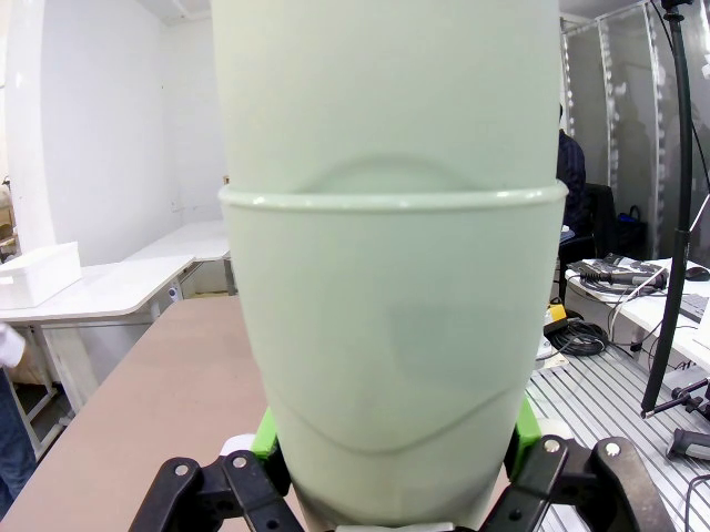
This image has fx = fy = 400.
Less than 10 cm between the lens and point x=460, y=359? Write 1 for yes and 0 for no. 1
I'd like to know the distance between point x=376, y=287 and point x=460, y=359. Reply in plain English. Just about 2.1 cm.
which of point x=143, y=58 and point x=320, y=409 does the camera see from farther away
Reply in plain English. Point x=143, y=58 is the farther one.
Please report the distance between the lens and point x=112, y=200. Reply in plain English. Looks like 212.1 cm.
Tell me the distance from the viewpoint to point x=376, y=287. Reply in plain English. About 6.4 cm.
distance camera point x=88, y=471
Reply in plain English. 38.8 cm.
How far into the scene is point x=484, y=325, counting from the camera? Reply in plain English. About 6.8 cm.
